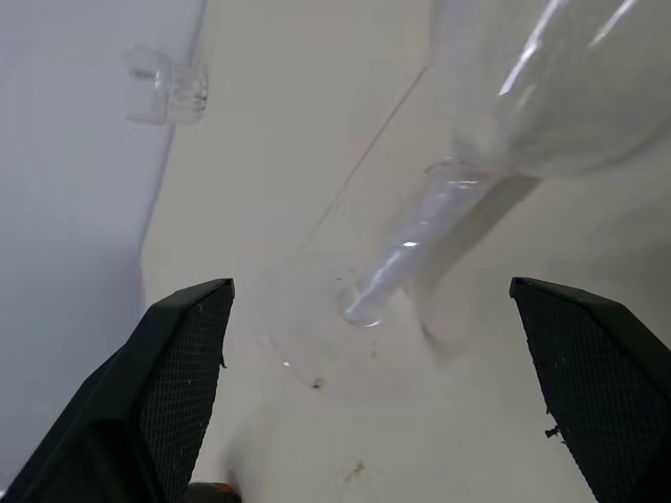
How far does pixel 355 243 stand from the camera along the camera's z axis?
0.682 ft

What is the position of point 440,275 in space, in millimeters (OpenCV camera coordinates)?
(43, 9, 159)

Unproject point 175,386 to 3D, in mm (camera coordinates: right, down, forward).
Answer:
(-25, 22, 66)

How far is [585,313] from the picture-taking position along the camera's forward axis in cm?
7.4

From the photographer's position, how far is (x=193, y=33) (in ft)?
1.718

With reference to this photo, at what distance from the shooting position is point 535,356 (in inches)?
3.60

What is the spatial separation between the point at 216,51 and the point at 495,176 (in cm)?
40.1

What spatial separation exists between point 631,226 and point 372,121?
12.7 centimetres

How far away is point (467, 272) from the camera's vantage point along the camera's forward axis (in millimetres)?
148

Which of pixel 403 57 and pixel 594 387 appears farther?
pixel 403 57

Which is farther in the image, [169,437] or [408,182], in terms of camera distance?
[408,182]

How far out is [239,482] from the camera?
32.6cm

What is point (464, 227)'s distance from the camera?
150 millimetres

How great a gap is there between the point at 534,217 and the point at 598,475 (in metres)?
0.077

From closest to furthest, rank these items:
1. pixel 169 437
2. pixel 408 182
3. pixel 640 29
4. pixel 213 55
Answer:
1. pixel 169 437
2. pixel 640 29
3. pixel 408 182
4. pixel 213 55

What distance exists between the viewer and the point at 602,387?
69 millimetres

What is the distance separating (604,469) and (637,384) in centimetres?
1.8

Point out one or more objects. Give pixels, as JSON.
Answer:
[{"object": "wine glass", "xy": [404, 257]}]
